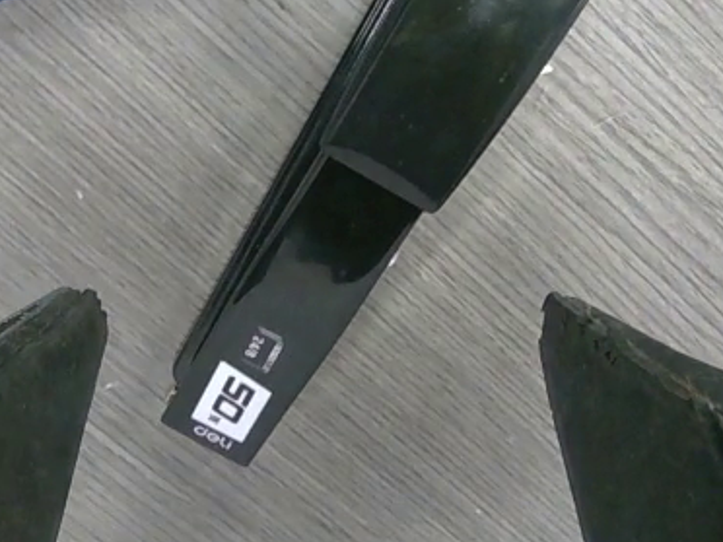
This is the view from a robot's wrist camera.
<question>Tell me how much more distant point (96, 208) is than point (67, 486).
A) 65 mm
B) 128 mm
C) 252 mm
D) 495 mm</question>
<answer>A)</answer>
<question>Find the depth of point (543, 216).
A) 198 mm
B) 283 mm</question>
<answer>A)</answer>
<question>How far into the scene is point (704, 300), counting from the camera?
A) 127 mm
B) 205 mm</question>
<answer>B)</answer>
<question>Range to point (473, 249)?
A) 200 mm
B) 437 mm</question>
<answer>A)</answer>
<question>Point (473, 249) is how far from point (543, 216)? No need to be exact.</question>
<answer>20 mm.</answer>
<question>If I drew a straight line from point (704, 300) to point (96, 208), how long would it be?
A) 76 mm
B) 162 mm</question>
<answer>B)</answer>
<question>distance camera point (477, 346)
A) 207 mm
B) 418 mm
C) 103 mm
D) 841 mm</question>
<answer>A)</answer>
